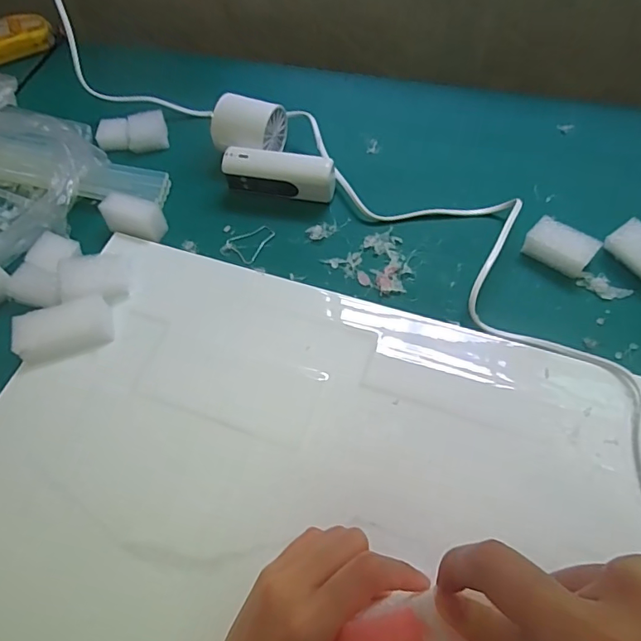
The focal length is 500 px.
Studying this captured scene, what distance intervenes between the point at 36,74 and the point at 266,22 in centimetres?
28.6

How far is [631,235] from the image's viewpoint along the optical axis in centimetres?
38.8

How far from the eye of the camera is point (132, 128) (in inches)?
19.55

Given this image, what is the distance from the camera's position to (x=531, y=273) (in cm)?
40.0

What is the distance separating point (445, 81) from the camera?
0.664 meters

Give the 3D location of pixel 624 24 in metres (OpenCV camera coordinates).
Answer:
(0.336, -0.327, 0.552)

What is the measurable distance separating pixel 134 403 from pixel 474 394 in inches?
9.45

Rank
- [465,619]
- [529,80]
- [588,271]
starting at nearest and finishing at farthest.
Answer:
[465,619] < [588,271] < [529,80]

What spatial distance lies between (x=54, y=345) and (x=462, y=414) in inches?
11.83

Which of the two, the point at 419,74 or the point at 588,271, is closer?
the point at 588,271

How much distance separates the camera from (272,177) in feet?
1.425

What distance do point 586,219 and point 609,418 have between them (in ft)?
0.562

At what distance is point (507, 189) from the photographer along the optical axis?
459 millimetres

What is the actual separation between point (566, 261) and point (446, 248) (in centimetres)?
9.2

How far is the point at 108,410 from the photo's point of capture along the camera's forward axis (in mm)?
354

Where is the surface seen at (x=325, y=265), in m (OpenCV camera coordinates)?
(0.004, -0.046, 0.417)

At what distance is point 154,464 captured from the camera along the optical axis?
333 mm

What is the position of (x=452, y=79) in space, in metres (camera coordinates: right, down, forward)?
(0.174, -0.317, 0.657)

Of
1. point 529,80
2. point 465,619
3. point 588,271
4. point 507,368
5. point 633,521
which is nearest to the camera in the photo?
point 465,619

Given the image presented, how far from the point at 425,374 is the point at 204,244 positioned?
21.9 centimetres

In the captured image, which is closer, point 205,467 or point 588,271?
point 205,467

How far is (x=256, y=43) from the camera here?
67.8 centimetres

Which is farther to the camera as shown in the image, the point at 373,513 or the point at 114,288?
the point at 114,288
